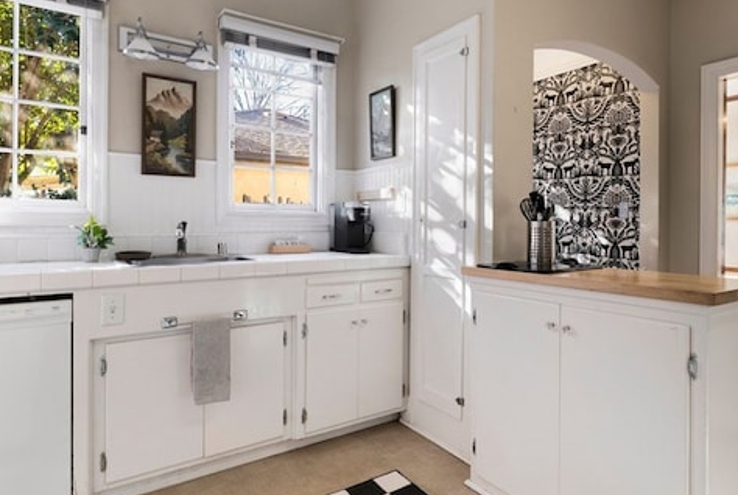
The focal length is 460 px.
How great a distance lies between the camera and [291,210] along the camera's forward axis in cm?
333

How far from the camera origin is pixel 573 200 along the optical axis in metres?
4.28

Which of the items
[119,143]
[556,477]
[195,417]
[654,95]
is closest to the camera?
[556,477]

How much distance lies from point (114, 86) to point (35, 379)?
1.63 metres

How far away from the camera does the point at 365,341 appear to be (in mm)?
2800

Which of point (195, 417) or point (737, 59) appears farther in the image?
point (737, 59)

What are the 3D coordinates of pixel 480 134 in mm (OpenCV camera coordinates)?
(591, -597, 2392)

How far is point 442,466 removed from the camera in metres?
2.45

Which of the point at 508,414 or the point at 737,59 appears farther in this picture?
the point at 737,59

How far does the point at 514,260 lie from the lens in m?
2.46

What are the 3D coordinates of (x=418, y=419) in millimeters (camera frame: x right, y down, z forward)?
(308, 1048, 2877)

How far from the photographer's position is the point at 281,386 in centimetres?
255

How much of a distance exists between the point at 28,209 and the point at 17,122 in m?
0.48

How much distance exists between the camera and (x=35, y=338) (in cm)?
200

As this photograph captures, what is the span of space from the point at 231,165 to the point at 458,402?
2.03 m

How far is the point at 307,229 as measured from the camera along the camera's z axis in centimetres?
338

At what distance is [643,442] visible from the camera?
59.6 inches

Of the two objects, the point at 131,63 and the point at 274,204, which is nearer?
the point at 131,63

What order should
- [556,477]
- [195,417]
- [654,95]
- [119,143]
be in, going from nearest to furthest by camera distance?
[556,477] < [195,417] < [119,143] < [654,95]

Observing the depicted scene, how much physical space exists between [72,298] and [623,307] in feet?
7.16

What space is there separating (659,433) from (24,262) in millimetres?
2968

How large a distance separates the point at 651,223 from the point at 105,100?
12.2 feet

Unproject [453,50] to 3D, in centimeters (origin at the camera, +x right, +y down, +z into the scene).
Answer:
(48, -110, 253)
